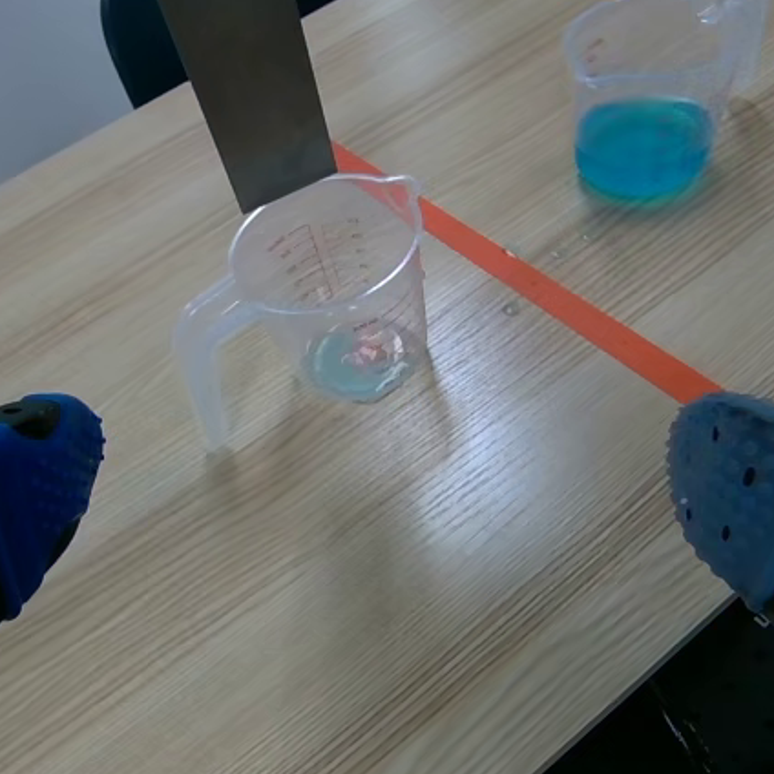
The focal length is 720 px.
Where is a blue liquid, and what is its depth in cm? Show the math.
Pixel: (641, 148)
Edge pixels: (644, 99), (644, 198)
Size in the image = 198 - 99 = 99 px
Real size: about 5.8 cm
Distance from the camera = focal length * real size / size in the image = 720 * 5.8 / 99 = 42.2 cm
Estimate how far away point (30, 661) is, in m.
0.339
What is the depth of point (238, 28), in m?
0.321
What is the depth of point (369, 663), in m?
0.301
